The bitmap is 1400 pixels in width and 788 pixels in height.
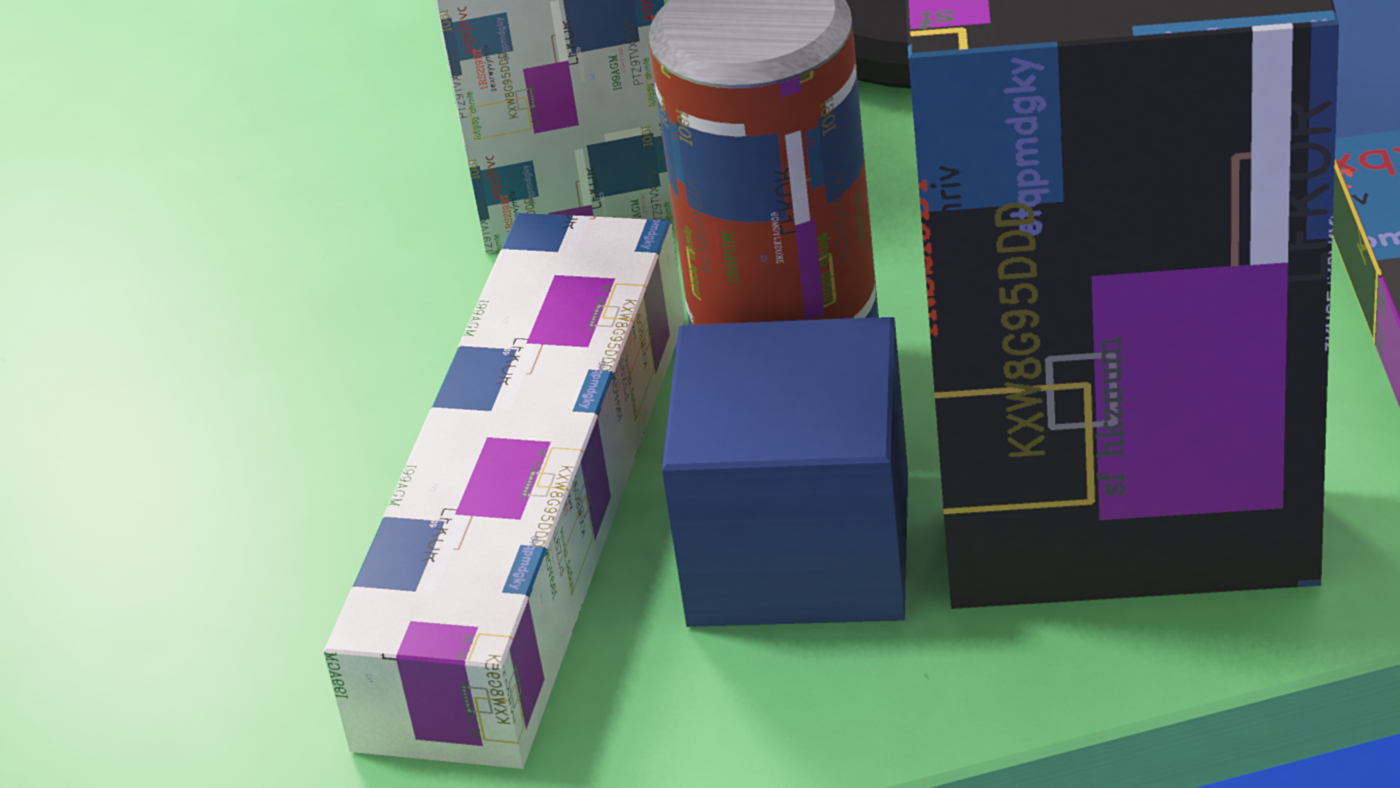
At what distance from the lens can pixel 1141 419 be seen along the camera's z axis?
762 millimetres

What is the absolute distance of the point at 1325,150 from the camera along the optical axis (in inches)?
27.86

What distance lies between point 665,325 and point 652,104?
76mm

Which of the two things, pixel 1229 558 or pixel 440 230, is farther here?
pixel 440 230

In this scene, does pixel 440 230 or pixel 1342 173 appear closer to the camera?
pixel 1342 173

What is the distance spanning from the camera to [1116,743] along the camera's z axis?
0.77 metres

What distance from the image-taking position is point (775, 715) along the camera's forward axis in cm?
78.4

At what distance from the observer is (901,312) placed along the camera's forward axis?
904 millimetres

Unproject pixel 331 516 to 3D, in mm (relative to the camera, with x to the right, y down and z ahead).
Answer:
(-104, 35, 862)

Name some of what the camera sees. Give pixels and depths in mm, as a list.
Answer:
- box [1127,290]: 735 mm

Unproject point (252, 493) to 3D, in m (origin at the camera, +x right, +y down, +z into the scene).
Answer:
(-0.128, 0.028, 0.873)

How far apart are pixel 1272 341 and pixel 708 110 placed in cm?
15.4

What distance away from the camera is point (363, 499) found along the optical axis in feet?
2.84

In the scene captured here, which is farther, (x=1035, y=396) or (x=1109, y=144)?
(x=1035, y=396)

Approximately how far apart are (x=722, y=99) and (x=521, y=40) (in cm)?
13.9

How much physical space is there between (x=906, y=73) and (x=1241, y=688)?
11.13 inches

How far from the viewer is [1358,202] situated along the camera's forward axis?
0.88 meters

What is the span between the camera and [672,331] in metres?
0.90
